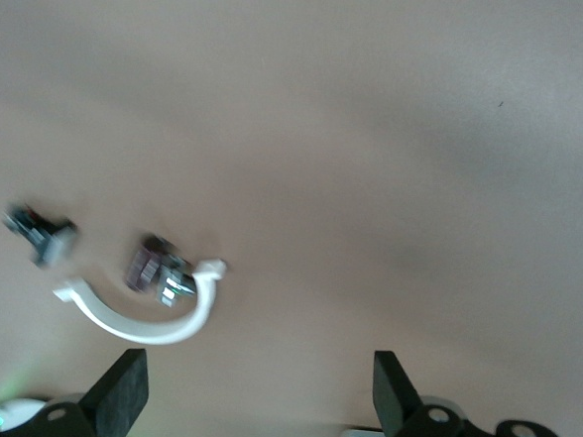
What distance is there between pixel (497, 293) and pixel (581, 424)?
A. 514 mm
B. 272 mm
B
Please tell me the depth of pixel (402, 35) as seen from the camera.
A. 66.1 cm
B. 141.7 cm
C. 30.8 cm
C
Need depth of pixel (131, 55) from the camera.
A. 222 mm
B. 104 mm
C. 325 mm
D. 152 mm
C
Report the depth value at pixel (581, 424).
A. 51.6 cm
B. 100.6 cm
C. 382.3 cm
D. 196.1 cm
A
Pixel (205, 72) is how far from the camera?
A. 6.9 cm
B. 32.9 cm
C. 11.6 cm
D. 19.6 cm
B
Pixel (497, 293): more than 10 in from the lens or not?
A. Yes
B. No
A
